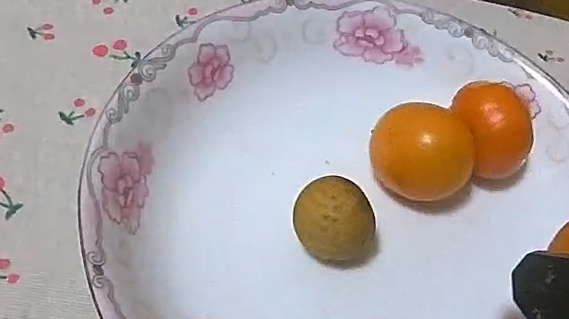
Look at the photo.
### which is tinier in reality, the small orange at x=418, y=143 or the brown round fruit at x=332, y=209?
The brown round fruit

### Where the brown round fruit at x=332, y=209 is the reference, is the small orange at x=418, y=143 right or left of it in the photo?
Right

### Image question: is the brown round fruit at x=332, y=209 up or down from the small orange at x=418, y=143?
Down

